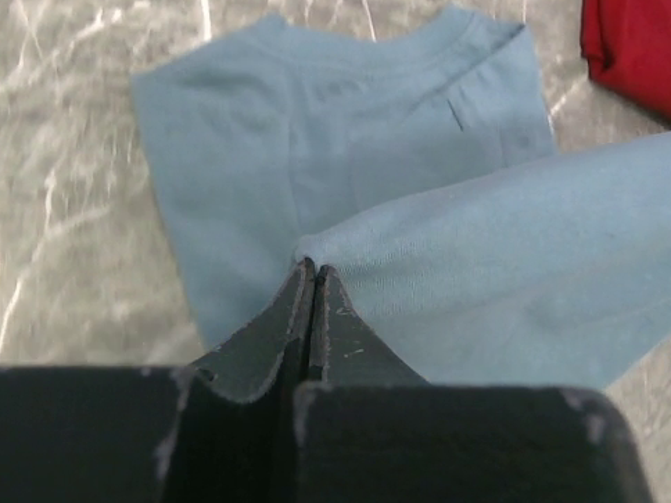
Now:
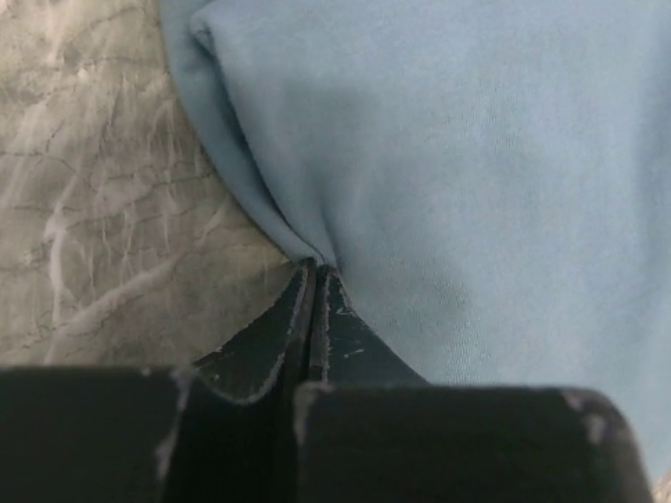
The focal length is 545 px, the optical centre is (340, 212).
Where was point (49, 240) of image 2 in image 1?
[46, 187]
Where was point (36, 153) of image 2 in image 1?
[45, 144]
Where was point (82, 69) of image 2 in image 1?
[71, 108]
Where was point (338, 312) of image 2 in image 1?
on the gripper
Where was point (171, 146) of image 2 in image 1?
[114, 147]
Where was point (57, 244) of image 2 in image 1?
[50, 189]
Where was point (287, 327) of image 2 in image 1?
on the gripper
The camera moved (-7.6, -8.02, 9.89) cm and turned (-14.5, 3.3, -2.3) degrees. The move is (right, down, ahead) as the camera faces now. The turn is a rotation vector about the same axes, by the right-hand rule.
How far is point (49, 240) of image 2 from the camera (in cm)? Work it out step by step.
In image 1: (46, 187)
Lens distortion: small
With the camera's turn undone = (46, 187) rotated by (14.5, -3.3, 2.3) degrees = (-8, 27)
Parallax in y = 27 − 240 = -213 px
Pixels from centre = 27 − 212 = -185 px
Depth = (focal length × move down − pixels from centre × move ahead) ÷ parallax = (545 × (-8.02) − (-185) × 9.89) ÷ (-213) = (-4370.9 − (-1829.65)) ÷ (-213) = -2541.25 ÷ (-213) = 11.9 cm
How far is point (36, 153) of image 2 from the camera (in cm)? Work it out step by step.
In image 1: (45, 144)
Lens distortion: small
With the camera's turn undone = (45, 144) rotated by (14.5, -3.3, 2.3) degrees = (-14, -23)
Parallax in y = -23 − 153 = -176 px
Pixels from centre = -23 − 212 = -235 px
Depth = (focal length × move down − pixels from centre × move ahead) ÷ parallax = (545 × (-8.02) − (-235) × 9.89) ÷ (-176) = (-4370.9 − (-2324.15)) ÷ (-176) = -2046.75 ÷ (-176) = 11.6 cm
